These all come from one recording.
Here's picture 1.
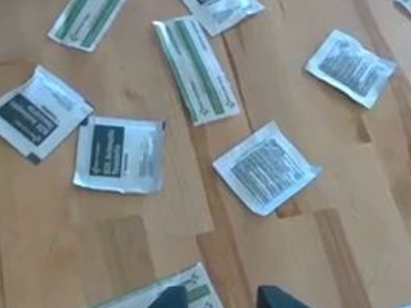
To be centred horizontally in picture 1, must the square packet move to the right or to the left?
right
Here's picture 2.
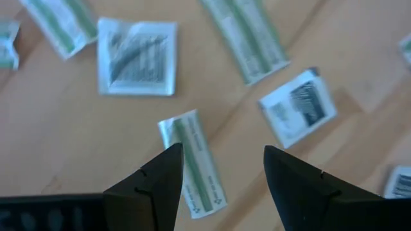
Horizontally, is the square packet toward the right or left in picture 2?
right
